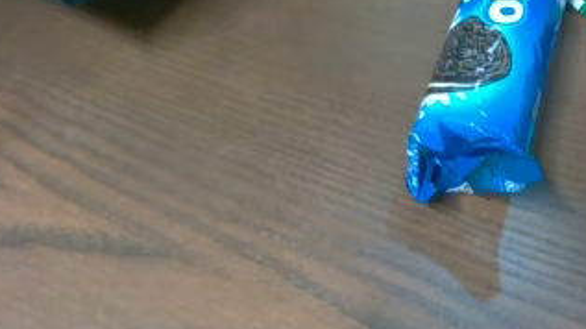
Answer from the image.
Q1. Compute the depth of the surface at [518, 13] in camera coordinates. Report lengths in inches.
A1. 8.9 inches

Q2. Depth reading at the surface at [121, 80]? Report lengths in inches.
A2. 11.2 inches

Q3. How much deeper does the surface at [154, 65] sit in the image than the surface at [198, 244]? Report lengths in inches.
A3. 2.3 inches

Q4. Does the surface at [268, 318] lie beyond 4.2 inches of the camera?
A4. yes

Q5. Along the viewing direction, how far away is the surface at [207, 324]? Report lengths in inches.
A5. 8.3 inches

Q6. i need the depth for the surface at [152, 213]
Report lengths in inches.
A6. 9.5 inches

